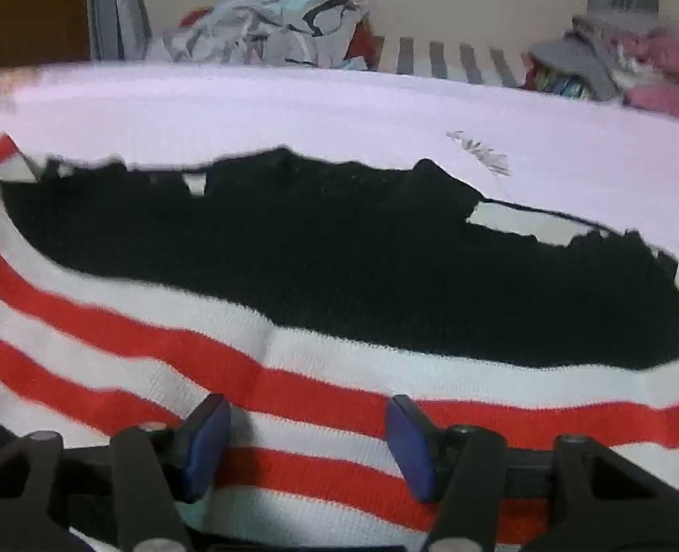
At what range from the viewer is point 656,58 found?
29.44 inches

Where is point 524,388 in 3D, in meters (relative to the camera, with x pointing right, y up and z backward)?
(0.066, -0.039, -0.167)

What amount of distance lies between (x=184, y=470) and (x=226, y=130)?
0.995ft

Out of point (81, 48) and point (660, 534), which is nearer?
point (660, 534)

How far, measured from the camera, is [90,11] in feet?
5.07

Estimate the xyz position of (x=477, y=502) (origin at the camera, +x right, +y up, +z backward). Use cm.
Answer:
(2.1, -3.4, -6.9)

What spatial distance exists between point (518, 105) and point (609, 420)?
0.32 metres

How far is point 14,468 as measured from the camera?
71 millimetres

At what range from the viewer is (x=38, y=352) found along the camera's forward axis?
17.4cm

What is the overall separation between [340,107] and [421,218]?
0.16 m

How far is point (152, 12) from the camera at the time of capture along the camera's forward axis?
65.46 inches

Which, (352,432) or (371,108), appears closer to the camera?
(352,432)

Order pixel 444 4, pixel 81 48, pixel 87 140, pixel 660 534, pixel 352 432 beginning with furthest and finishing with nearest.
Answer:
pixel 81 48 → pixel 444 4 → pixel 87 140 → pixel 352 432 → pixel 660 534

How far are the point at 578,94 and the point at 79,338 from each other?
1.05 m

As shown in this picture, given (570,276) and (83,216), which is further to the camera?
(83,216)

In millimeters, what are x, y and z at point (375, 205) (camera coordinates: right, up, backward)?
(19, 38, -269)

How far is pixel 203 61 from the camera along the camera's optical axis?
1.13 meters

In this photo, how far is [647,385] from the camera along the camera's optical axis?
16.6 centimetres

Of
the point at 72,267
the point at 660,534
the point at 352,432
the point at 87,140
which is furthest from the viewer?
the point at 87,140

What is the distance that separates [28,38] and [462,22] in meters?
1.81

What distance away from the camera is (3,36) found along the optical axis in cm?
173.0

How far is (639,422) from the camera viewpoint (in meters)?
0.15

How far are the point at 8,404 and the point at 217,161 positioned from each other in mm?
200
